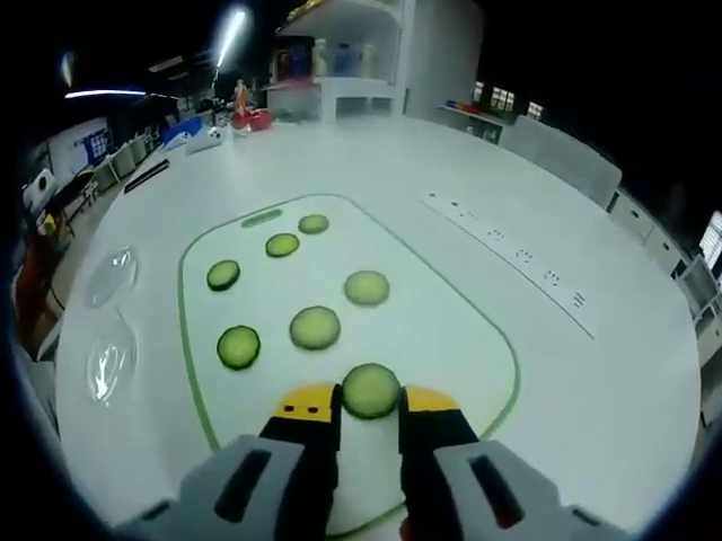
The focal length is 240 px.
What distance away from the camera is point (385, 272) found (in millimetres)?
187

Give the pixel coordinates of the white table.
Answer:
(587, 383)

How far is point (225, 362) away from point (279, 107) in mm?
1231

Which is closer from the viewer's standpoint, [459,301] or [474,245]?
[459,301]

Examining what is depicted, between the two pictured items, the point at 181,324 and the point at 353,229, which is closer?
the point at 181,324

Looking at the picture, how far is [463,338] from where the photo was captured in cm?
14.9

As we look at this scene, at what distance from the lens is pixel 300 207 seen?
9.86 inches

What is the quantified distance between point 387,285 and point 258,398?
11.6cm

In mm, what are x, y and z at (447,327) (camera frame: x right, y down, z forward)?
(50, 38, 155)

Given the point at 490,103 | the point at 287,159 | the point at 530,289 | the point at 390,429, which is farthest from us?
the point at 490,103

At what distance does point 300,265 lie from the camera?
187mm

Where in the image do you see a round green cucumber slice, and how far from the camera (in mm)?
(370,390), 116 mm

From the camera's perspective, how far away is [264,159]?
1.263ft

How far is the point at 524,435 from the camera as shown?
0.10 meters

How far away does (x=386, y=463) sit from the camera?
9.2 cm

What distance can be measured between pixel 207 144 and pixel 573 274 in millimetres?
869

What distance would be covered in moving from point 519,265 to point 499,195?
177mm

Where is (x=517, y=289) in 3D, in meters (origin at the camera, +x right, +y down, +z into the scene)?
(0.132, 0.016, 0.191)

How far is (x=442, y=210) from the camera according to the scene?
10.86 inches

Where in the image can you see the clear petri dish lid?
(107, 358)
